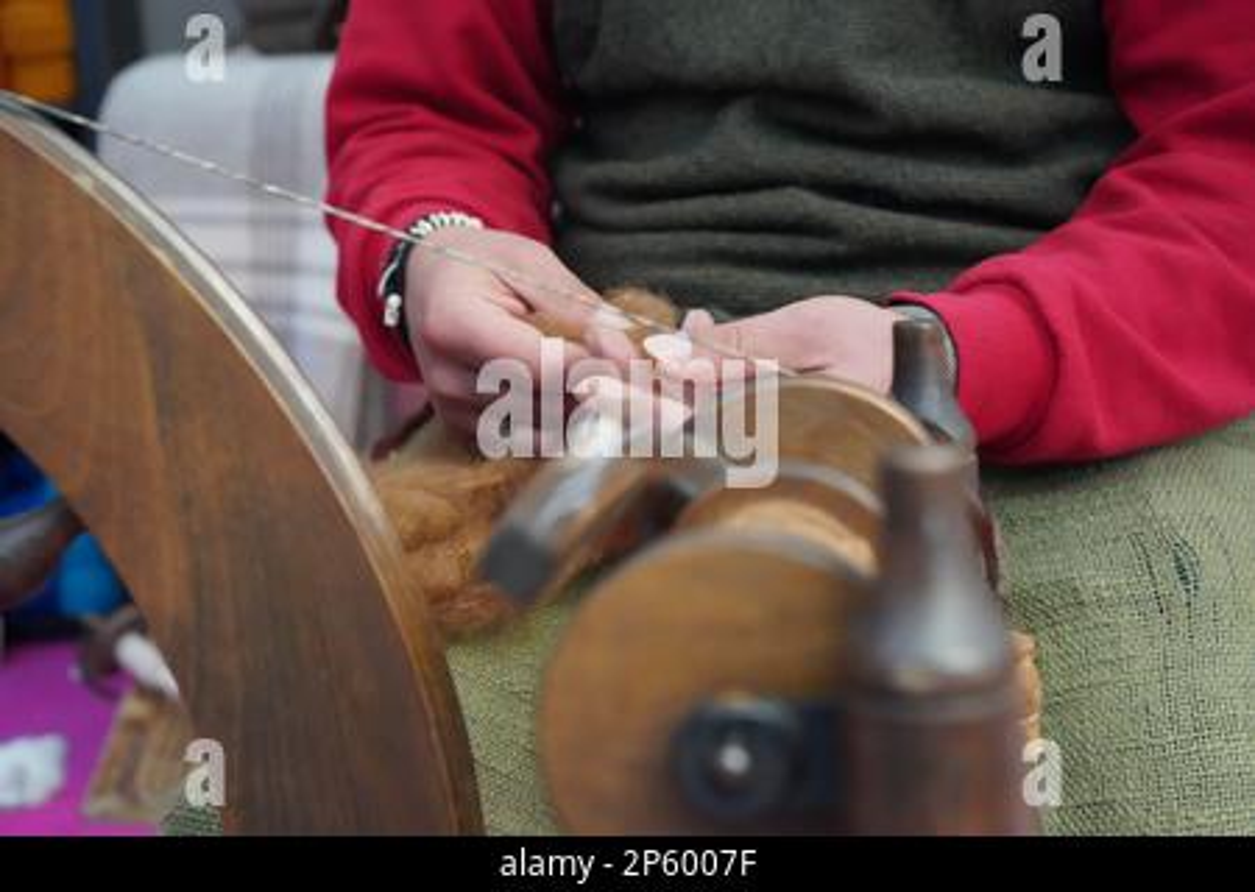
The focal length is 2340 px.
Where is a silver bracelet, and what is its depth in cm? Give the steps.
Pixel: (402, 260)
Edges: (383, 321), (450, 213)
Size in the image = √((450 − 383)² + (321 − 213)²) = 127 px
Actual size ≈ 6.0 cm
Depth = focal length × actual size ÷ size in the image = 2340 × 6.0 ÷ 127 = 110.6 cm
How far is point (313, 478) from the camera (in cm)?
76.1
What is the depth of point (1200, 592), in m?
0.941
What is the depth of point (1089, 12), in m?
1.080
